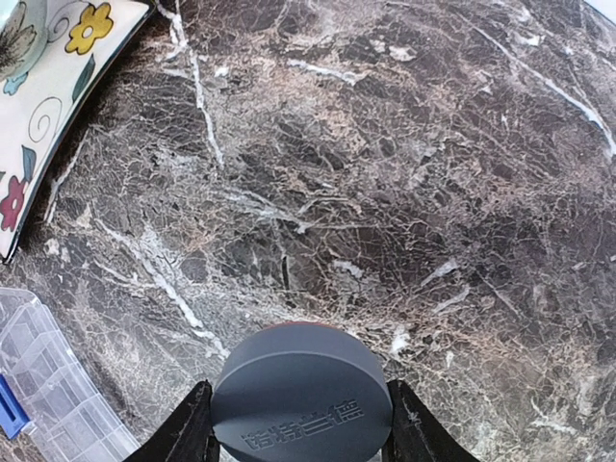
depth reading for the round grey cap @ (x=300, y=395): 7.7 cm
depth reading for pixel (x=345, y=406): 7.7 cm
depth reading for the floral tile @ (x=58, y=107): 17.7 cm
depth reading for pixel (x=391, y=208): 16.5 cm
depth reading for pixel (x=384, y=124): 17.0 cm
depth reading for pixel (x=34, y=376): 17.2 cm
